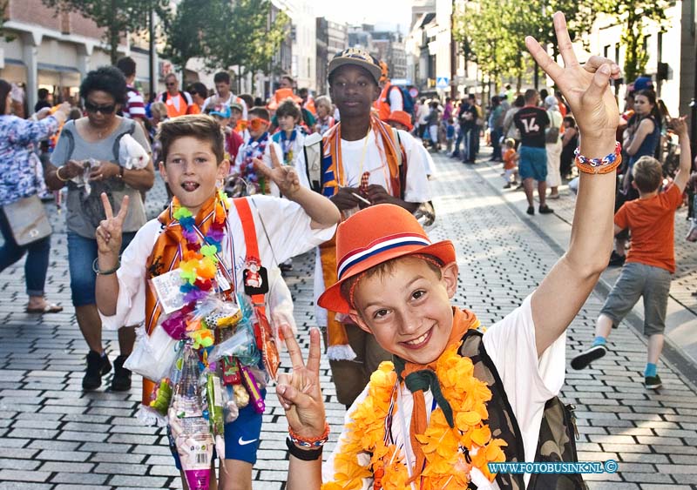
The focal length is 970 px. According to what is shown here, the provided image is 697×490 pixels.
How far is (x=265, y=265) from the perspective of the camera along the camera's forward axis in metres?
4.09

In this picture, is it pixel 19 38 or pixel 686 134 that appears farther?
pixel 19 38

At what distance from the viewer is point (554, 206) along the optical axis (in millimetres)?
17672

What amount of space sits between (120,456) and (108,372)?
5.53 ft

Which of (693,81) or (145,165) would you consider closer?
(145,165)

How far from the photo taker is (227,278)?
12.9 ft

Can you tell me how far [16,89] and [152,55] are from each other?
12542 mm

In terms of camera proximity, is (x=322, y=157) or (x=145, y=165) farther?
(x=145, y=165)

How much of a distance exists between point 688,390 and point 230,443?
4029 mm

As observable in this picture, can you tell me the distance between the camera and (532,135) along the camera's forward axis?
16.7 m

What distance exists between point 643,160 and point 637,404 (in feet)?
5.94

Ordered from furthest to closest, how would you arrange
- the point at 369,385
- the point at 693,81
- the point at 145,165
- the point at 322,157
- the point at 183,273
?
the point at 693,81, the point at 145,165, the point at 322,157, the point at 183,273, the point at 369,385

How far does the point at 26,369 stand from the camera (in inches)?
283

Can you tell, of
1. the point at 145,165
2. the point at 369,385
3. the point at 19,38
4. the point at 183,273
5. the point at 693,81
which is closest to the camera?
the point at 369,385

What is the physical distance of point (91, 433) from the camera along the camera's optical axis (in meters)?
5.83

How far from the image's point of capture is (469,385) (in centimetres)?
244

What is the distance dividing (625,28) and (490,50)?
48.0ft

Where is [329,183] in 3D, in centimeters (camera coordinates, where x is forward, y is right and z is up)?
(518, -10, 33)

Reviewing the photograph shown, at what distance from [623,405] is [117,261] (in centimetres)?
382

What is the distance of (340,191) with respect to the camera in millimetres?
4996

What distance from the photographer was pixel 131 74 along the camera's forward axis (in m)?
12.0

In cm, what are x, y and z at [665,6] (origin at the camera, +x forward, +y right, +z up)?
(2369, 774, 583)

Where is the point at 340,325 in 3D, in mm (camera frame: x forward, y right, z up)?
(4773, -41, -395)
